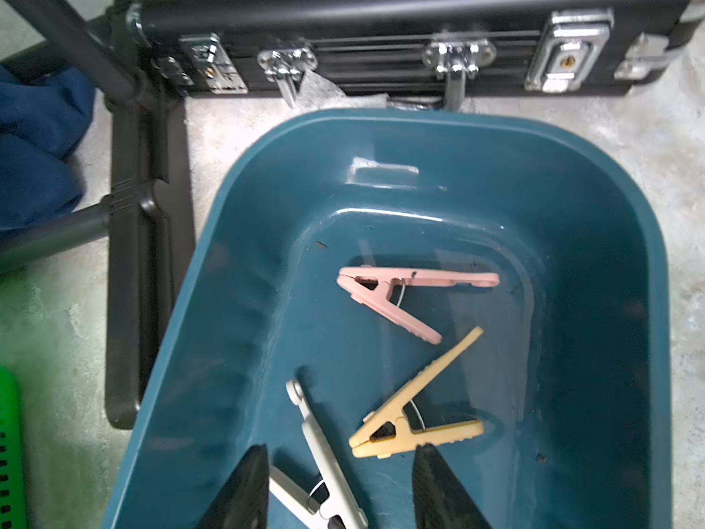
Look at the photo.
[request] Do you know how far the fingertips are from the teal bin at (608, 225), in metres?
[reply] 0.13 m
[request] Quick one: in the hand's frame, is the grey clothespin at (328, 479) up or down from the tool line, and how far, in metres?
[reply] down by 0.07 m
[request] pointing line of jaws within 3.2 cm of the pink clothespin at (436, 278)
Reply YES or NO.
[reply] NO
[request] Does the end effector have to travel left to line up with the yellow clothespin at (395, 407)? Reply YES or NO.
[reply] NO
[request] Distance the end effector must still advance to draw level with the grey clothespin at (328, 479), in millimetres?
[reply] 39 mm
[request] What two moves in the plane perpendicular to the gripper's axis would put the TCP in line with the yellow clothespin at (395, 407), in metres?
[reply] right by 0.03 m; down by 0.04 m
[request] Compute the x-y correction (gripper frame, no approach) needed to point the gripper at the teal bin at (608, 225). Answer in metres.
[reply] right by 0.10 m; up by 0.04 m
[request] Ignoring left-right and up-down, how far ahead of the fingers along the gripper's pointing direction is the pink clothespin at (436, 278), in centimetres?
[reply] 10 cm
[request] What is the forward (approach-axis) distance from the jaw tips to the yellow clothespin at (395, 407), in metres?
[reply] 0.06 m
